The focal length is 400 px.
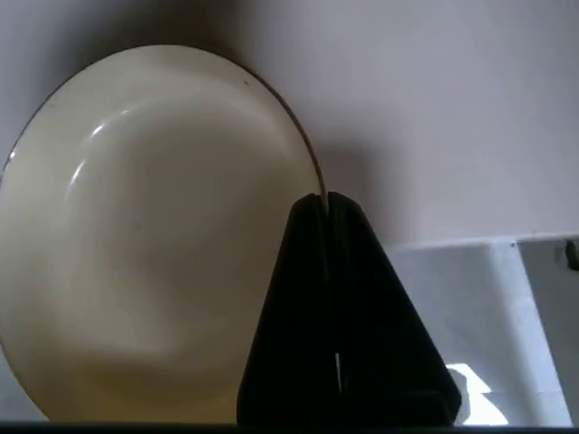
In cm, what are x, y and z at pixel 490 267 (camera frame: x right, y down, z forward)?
(27.7, 6.9, 54.1)

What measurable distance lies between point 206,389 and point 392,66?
0.489 feet

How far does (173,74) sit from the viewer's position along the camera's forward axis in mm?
156

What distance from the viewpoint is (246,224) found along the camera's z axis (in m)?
0.167

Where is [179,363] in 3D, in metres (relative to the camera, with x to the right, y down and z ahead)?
(-0.046, 0.061, 0.164)

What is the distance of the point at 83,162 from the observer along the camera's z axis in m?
0.172

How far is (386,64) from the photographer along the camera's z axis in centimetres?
15.8

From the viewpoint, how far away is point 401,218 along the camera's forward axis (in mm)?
160

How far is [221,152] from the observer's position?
165 mm

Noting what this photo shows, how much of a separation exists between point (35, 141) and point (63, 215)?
32mm

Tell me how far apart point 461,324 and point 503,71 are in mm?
473

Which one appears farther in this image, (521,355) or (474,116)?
(521,355)

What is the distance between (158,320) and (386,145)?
121mm

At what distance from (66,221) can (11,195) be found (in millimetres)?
22

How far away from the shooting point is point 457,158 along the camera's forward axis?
155 millimetres

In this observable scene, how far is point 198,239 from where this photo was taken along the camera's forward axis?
173 mm

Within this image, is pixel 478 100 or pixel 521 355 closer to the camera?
pixel 478 100

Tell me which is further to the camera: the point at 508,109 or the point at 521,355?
the point at 521,355

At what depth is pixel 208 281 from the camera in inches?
6.77

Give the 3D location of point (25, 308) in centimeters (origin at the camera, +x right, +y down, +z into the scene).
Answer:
(-10.5, 3.6, 15.8)

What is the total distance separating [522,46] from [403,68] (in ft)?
0.150
